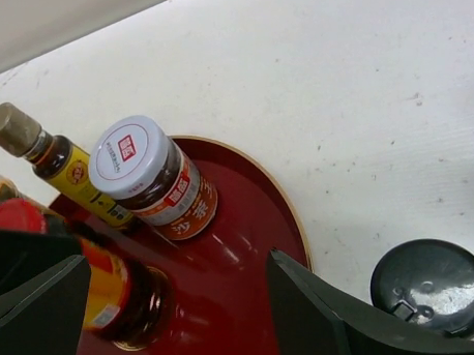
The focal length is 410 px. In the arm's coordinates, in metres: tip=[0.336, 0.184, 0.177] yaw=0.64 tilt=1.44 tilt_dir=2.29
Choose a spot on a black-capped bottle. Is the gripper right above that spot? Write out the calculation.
Black-capped bottle: at (77, 173)
Where the gripper would land: (302, 346)
Error right in the picture ~ -0.123 m
Error up in the picture ~ 0.123 m
Picture right, in the arm's axes = (cos(yaw), sin(yaw)) = (cos(0.64), sin(0.64)) = (0.802, 0.597)
Picture up, in the arm's axes = (-sin(yaw), cos(yaw)) = (-0.597, 0.802)
Move = error right * picture right + error up * picture up = -0.123 * (0.802, 0.597) + 0.123 * (-0.597, 0.802) = (-0.172, 0.025) m
New position = tip + move = (0.336, 0.184) + (-0.172, 0.025) = (0.164, 0.209) m
Distance to move = sqrt((-0.172)**2 + 0.025**2) = 0.174 m
Lined up (within 0.02 m)? 0.174 >= 0.02, so no
